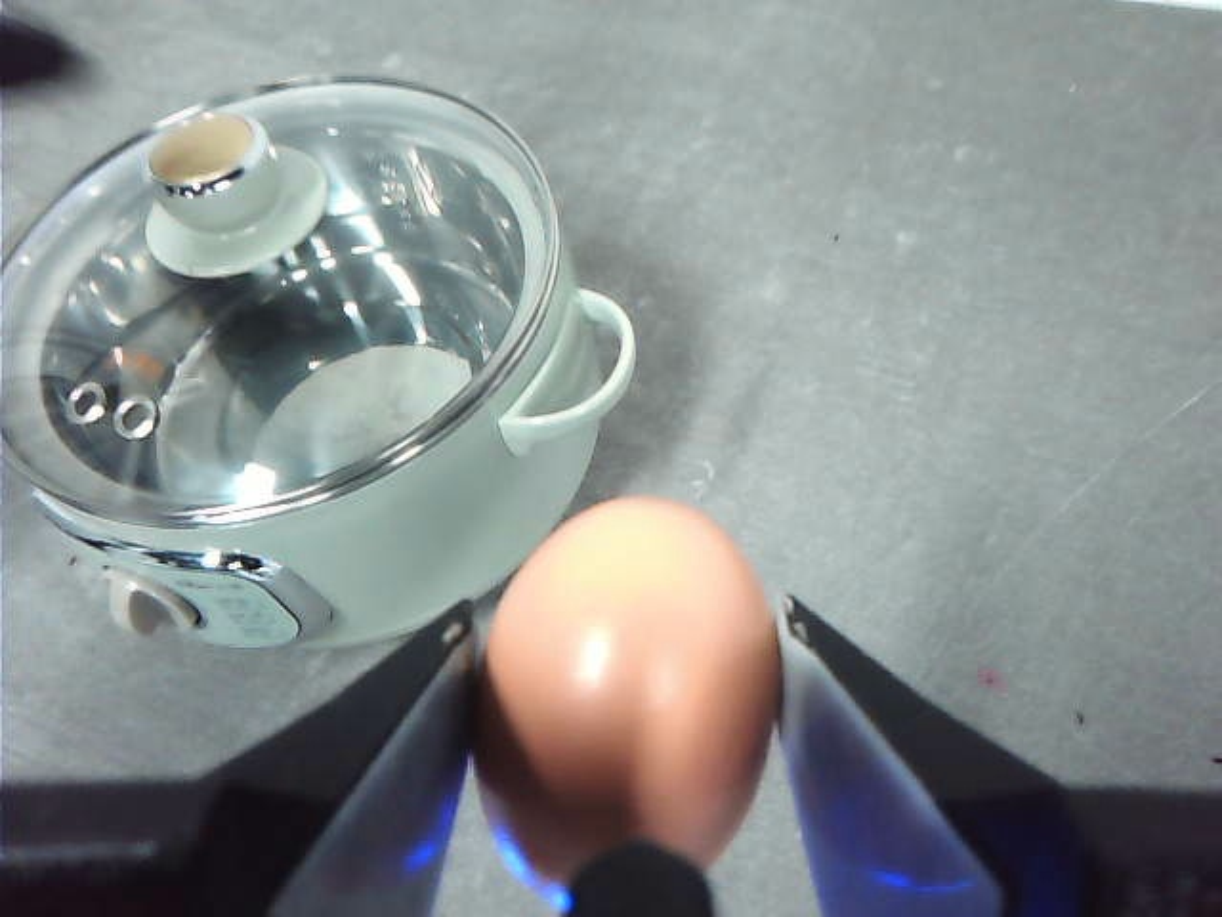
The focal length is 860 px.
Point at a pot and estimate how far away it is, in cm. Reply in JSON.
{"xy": [411, 526], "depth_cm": 32.5}
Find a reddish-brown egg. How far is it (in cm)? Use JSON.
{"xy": [631, 677], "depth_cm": 10.1}
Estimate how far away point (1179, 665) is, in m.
0.369
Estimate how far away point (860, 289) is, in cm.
49.9
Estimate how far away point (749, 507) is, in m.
0.429
